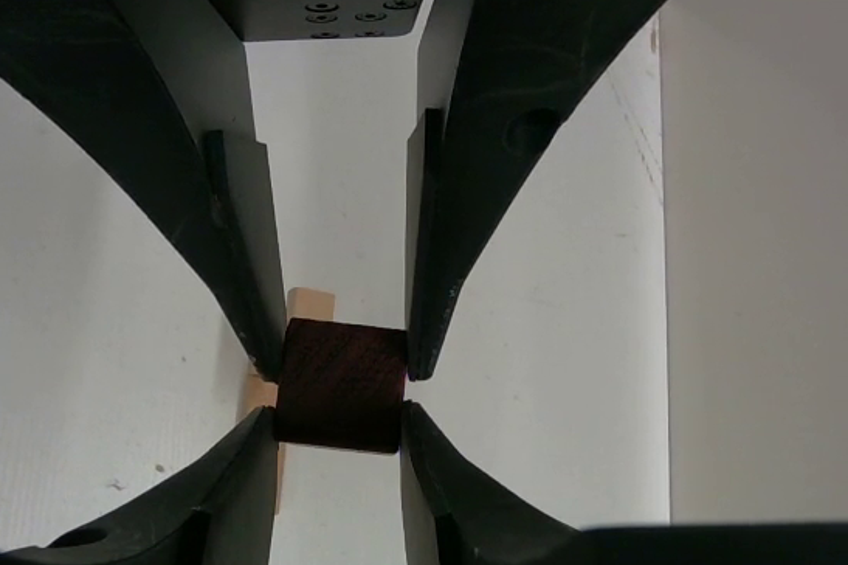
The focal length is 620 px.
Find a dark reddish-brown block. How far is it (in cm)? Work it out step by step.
Location: (343, 382)
Opposite edges: (335, 448), (348, 324)
Span in the image = √((348 − 335)² + (448 − 324)²) = 125 px
Actual span ≈ 2.9 cm
Depth = focal length × actual span / span in the image = 620 × 2.9 / 125 = 14.4 cm
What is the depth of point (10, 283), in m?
0.36
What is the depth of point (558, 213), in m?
0.57
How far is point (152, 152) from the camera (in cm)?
9.0
